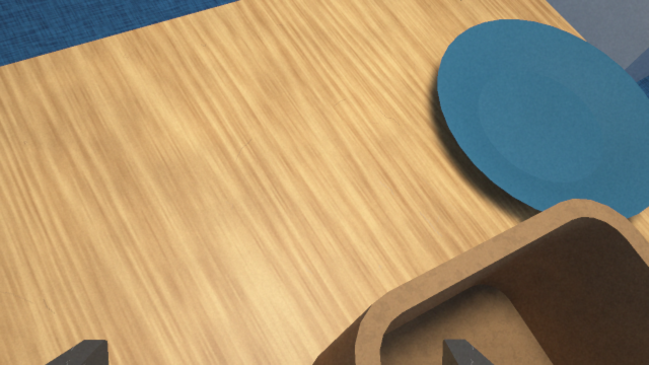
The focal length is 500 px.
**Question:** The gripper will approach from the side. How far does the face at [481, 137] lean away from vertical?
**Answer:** approx. 66 deg

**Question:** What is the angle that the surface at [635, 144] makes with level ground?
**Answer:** approx. 26 deg

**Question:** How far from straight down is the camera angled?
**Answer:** approx. 31 deg

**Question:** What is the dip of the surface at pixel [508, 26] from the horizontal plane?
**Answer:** approx. 25 deg

